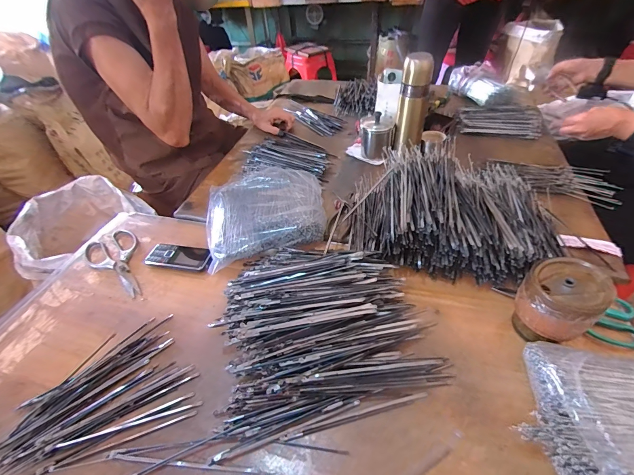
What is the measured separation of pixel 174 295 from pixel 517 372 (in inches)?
21.36

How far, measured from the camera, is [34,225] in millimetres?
823

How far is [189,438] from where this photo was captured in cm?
39.4

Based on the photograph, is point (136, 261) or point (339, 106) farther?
point (339, 106)

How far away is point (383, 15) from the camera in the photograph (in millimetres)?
2403

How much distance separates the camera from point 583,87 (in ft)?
3.01

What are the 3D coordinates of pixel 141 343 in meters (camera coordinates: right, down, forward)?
(-0.272, 0.164, 0.488)

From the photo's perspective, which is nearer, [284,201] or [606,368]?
[606,368]

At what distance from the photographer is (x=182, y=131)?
2.405 ft

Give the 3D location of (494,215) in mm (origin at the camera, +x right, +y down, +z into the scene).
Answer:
(296, -36, 526)

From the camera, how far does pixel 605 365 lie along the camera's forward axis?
1.184 ft

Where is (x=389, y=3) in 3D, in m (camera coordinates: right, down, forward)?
(0.521, -1.687, 2.276)

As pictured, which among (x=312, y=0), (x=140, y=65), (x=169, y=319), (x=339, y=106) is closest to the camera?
(x=169, y=319)

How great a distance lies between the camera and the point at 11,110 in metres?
1.63

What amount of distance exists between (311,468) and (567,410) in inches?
11.18

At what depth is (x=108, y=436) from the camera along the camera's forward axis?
1.315 feet

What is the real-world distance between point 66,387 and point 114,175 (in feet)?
5.03

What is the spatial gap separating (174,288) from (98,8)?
594 mm

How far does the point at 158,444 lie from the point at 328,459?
0.695 feet

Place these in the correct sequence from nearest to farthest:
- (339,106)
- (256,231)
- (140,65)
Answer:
(256,231) → (140,65) → (339,106)

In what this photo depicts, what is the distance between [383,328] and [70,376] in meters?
0.46

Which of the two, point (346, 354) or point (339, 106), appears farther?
point (339, 106)

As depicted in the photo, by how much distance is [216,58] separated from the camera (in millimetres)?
2118
